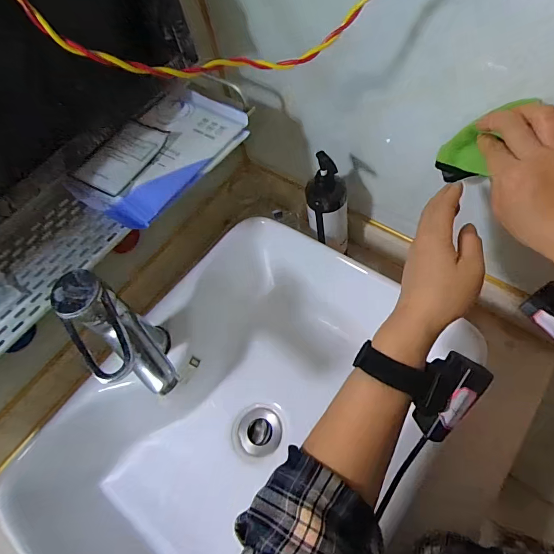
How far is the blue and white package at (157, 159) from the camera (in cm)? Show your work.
Opposite edges: (98, 211), (221, 102)
Actual span ≈ 19.5 cm
Span in pixels = √((221 − 98)² + (211 − 102)²) = 164 px
Focal length ≈ 370 px
Distance from the camera = focal length × actual span / span in pixels = 370 × 19.5 / 164 = 44.0 cm
